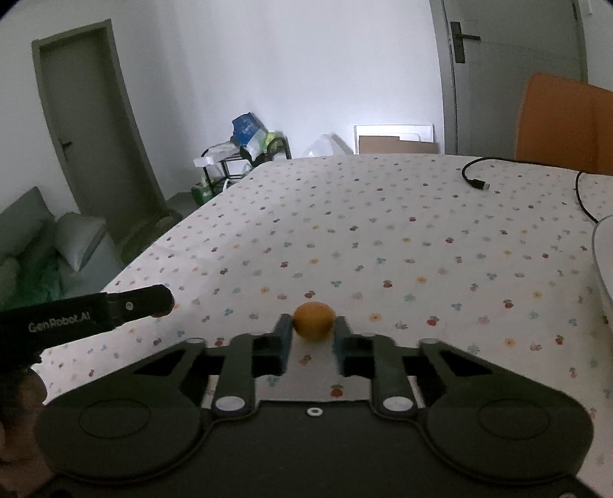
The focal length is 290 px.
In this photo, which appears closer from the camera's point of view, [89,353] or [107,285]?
[89,353]

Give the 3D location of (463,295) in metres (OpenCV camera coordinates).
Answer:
(0.100, 0.028, 0.174)

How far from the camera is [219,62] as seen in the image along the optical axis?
156.4cm

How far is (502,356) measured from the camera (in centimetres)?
12.9

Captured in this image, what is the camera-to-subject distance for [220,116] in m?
1.830

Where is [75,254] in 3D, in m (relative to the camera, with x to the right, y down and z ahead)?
(-1.209, 0.001, 1.053)

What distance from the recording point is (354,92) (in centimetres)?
141.8

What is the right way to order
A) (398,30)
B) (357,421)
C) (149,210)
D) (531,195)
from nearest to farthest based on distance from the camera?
1. (357,421)
2. (531,195)
3. (398,30)
4. (149,210)

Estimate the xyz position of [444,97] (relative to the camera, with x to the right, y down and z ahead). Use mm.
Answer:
(669, -816, 1216)

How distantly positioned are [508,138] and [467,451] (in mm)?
1645

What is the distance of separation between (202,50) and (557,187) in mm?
2178

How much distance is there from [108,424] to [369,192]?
0.319 meters

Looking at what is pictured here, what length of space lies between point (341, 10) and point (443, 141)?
3.062 feet

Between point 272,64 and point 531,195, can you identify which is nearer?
point 531,195

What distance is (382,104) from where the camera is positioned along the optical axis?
1.399 meters

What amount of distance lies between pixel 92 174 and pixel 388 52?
2.315 meters

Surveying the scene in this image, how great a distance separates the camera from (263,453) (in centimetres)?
4.2

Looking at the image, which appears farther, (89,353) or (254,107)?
(254,107)

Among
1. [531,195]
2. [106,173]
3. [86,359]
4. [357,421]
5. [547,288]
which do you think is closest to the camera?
[357,421]

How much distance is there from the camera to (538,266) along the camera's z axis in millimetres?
174

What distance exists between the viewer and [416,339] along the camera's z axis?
0.156 metres

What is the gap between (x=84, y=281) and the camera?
1.098m

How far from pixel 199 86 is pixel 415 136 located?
5.137 ft
